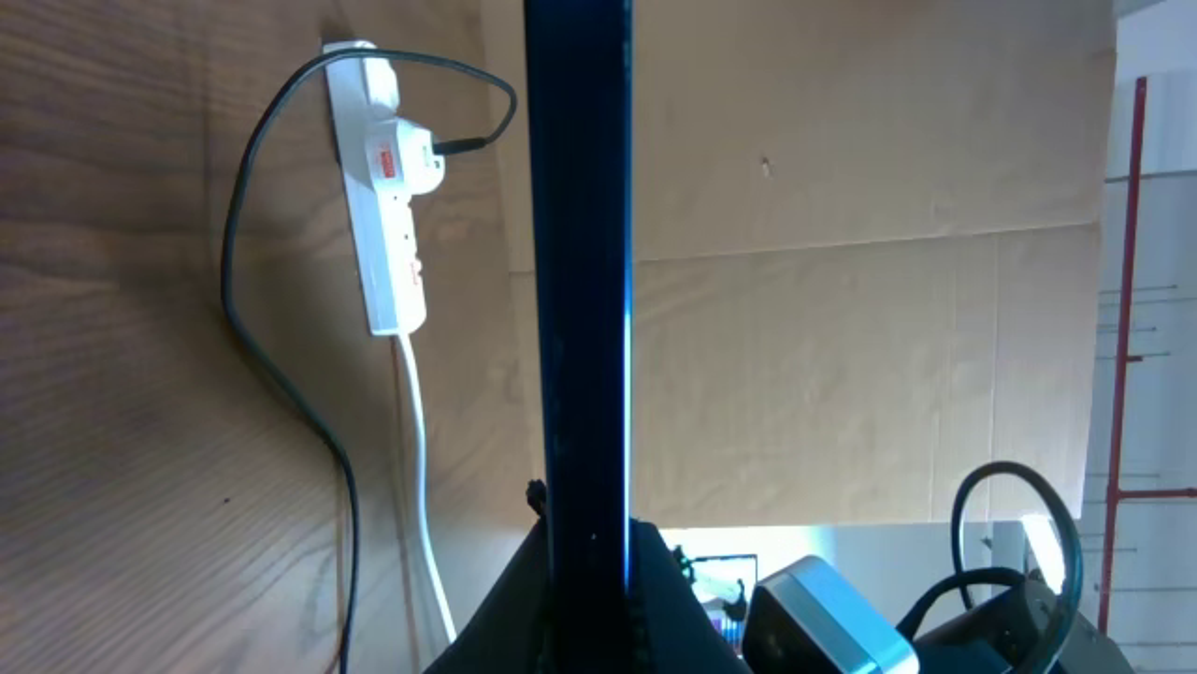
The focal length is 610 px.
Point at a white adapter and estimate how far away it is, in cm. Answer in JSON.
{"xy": [393, 169], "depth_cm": 41.2}
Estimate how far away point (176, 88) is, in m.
0.281
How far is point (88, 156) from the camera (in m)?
0.234
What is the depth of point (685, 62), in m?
0.809
